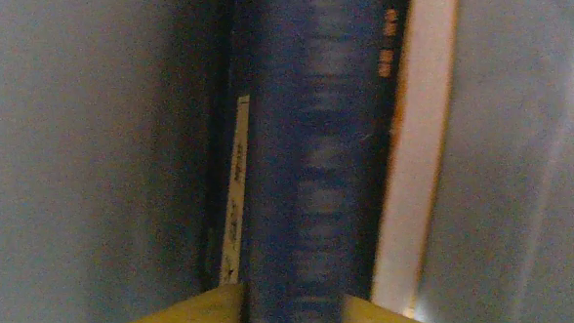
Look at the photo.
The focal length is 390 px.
### Are my fingertips within 4 cm of the blue book at x=316, y=116?
No

